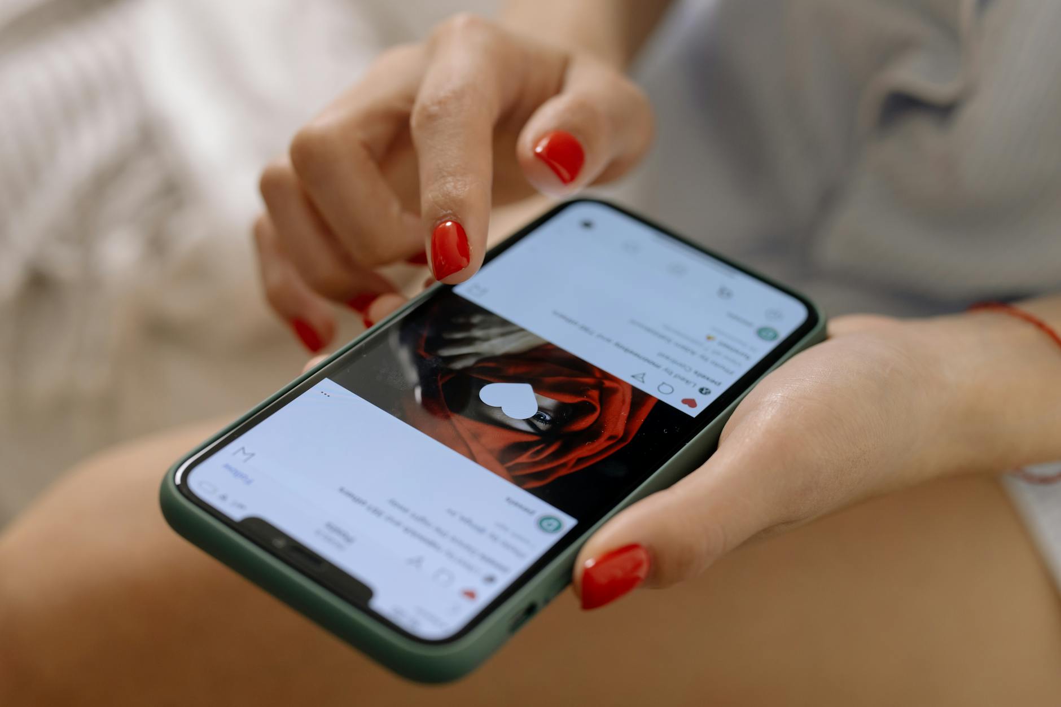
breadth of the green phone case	6.9 centimeters.
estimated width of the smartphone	6.9 centimeters.
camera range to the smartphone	30.4 centimeters.
